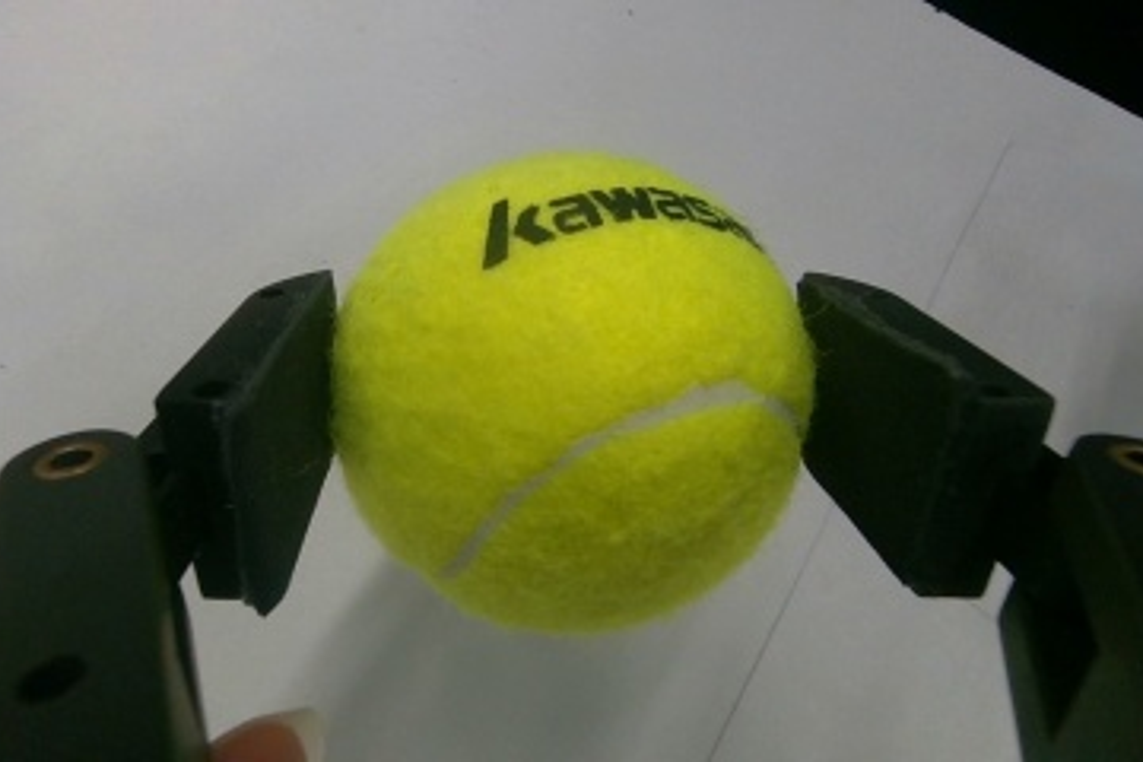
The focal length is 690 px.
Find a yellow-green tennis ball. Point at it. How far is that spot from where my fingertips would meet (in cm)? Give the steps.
Where the fingertips would meet: at (550, 351), depth ≈ 10.8 cm
Yellow-green tennis ball: at (573, 373), depth ≈ 6.4 cm
Ahead = object depth − fingertip depth = 6.4 − 10.8 = -4.4 cm
Right of the fingertips ≈ 0.0 cm
Down from the fingertips ≈ 0.4 cm
Distance = √(ahead² + right² + down²) = √((-4.4)² + 0.0² + 0.4²) = 4.4 cm
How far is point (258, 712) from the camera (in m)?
0.14
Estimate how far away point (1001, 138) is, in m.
0.27
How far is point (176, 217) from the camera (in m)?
0.19
